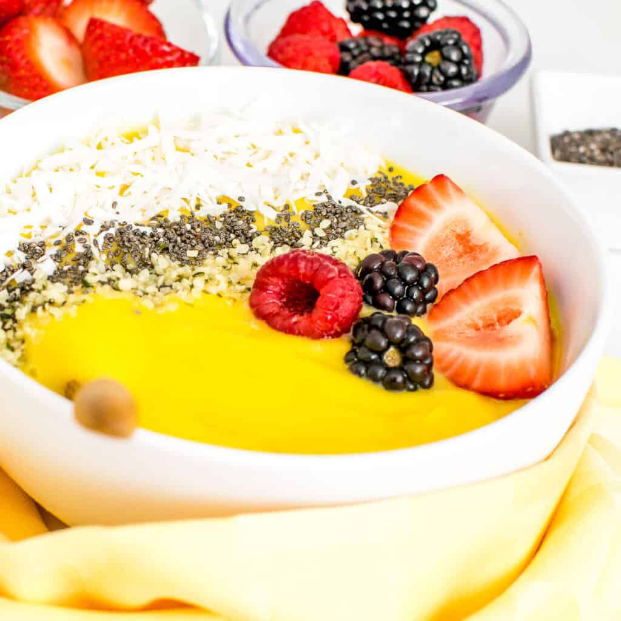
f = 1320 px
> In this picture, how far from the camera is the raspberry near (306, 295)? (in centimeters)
Maybe 27.8 cm.
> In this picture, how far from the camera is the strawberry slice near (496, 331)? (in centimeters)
Maybe 27.0 cm.
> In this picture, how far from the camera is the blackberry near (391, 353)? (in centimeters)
Maybe 25.9 cm.
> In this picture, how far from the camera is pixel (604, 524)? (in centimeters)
Maybe 25.2 cm.
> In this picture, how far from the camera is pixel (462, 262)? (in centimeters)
Maybe 29.8 cm.
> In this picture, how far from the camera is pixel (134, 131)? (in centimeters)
Maybe 32.7 cm.
